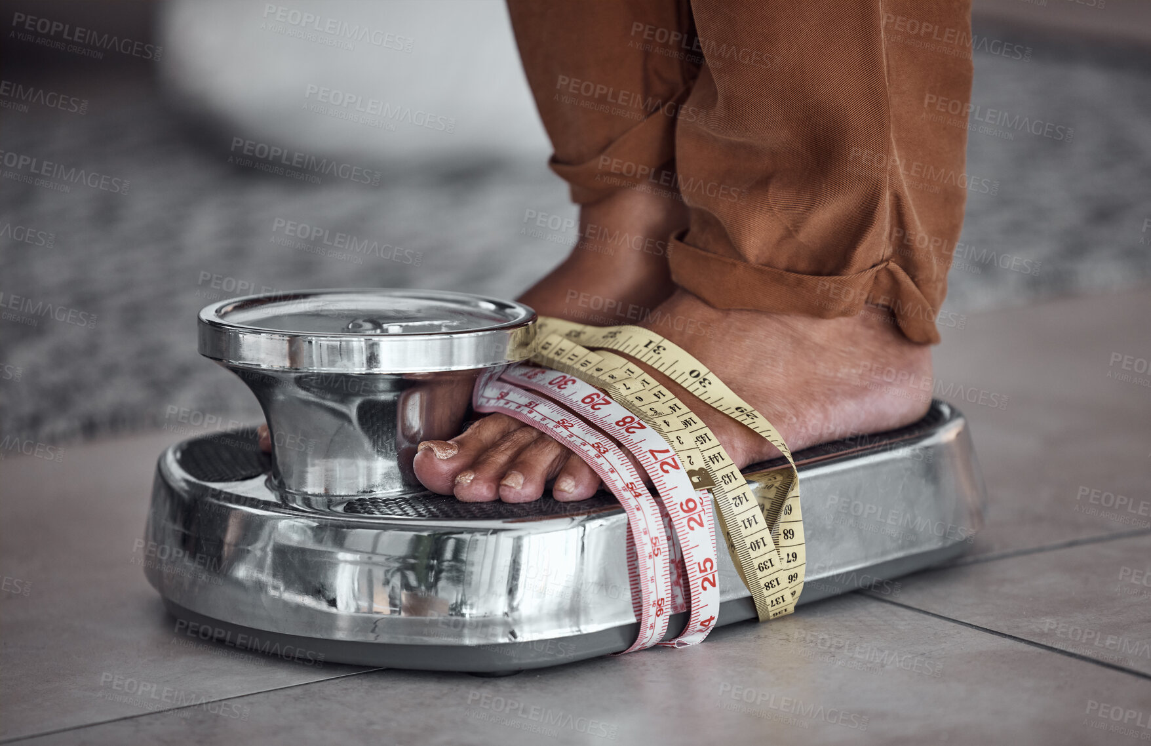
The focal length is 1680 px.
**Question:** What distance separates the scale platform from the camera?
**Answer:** 770 millimeters

